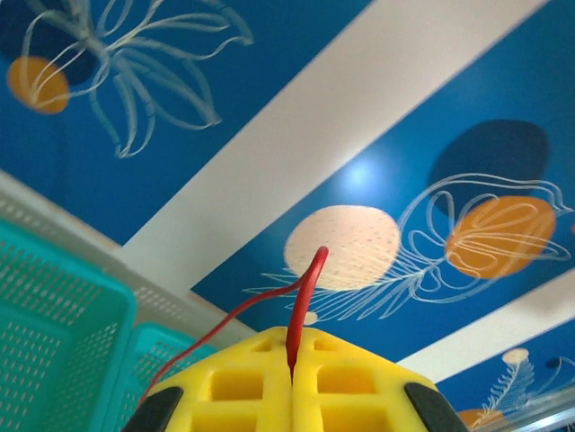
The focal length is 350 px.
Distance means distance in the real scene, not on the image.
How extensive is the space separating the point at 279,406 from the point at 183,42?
0.392 metres

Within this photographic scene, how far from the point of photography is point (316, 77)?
39.5 centimetres

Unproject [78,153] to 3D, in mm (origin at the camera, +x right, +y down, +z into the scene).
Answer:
(-258, -76, 431)

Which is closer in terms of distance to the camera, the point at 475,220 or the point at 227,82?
the point at 227,82

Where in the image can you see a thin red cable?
(308,283)

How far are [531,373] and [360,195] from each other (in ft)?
2.007

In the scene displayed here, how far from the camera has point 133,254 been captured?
1.713 ft

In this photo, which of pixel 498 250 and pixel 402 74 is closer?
pixel 402 74

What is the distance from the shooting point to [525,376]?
0.747 meters

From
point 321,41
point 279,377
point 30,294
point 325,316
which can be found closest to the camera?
point 279,377

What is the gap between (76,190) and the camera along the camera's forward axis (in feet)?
1.507

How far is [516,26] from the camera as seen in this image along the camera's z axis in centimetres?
37.5

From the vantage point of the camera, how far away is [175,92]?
0.397 m

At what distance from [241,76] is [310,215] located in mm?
205

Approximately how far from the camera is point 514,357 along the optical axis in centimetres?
70.8

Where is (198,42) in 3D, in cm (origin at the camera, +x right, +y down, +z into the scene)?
(-9.5, -18.2, 37.0)

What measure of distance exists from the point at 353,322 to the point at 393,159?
315 millimetres

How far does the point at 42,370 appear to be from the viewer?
453mm
